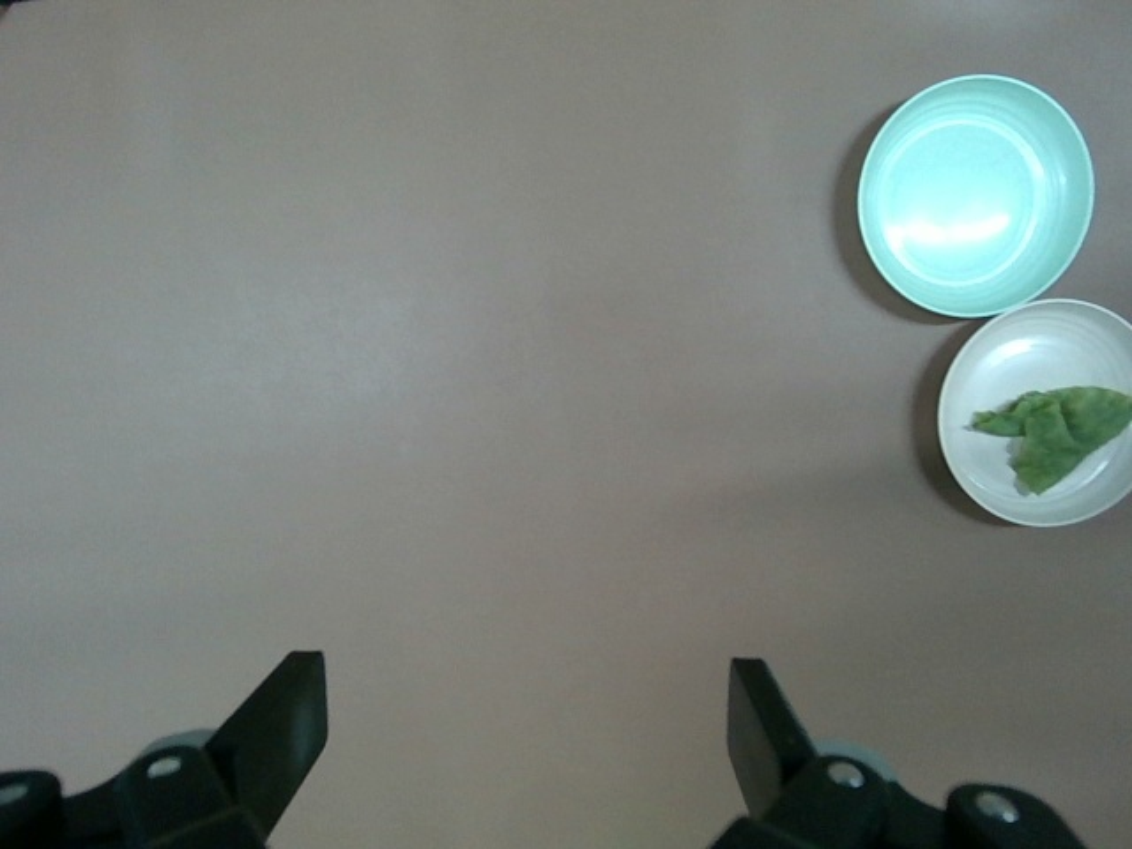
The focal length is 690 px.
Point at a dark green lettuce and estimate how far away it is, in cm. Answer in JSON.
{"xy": [1058, 432], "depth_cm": 58.9}
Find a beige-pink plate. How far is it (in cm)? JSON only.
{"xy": [1035, 347], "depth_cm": 59.8}
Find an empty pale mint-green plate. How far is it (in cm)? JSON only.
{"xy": [973, 197], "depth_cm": 58.9}
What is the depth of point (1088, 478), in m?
0.60
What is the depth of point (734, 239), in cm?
59.8
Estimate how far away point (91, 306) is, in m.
0.60
